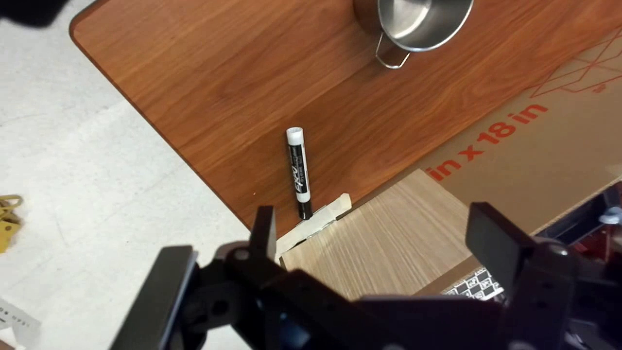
Query: Is the point at (x=247, y=220) less than 20 cm from the camera? Reply YES or NO.
Result: NO
Query: Which of the point at (x=544, y=213) and the point at (x=429, y=183) is at the front, depth-wise? Use a full sentence.
Result: Between the point at (x=544, y=213) and the point at (x=429, y=183), the one closer to the camera is the point at (x=544, y=213).
Query: Does the gap between the lens and the point at (x=489, y=168) exceed 16 cm? Reply YES or NO.
Result: YES
